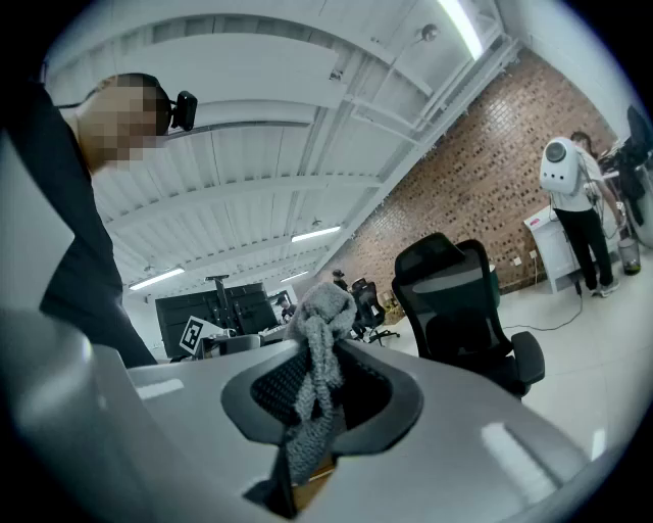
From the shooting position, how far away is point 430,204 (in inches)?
87.33

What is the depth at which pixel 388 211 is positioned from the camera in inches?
117.54

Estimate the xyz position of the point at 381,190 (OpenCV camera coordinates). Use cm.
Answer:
(109.2, -148.0, 292.5)

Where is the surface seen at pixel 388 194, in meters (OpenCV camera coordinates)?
(1.216, -1.370, 2.864)

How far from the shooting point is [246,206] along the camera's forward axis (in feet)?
7.127

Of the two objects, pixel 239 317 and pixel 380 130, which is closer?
pixel 239 317

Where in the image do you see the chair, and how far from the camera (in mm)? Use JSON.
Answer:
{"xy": [459, 307], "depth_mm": 573}

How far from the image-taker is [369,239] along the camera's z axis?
11.872 feet

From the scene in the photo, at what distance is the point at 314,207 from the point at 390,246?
1789 mm

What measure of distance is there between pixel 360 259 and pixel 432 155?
9.414 feet

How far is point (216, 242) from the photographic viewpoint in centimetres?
255.6

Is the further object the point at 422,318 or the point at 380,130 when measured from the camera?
the point at 380,130

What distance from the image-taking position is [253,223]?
102.51 inches

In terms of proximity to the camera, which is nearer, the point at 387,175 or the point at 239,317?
the point at 239,317

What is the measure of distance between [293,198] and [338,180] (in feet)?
2.714

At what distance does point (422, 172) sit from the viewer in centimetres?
212.9

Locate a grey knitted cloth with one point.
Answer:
(317, 373)

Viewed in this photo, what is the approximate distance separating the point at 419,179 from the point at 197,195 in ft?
10.898

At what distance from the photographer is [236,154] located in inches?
53.76
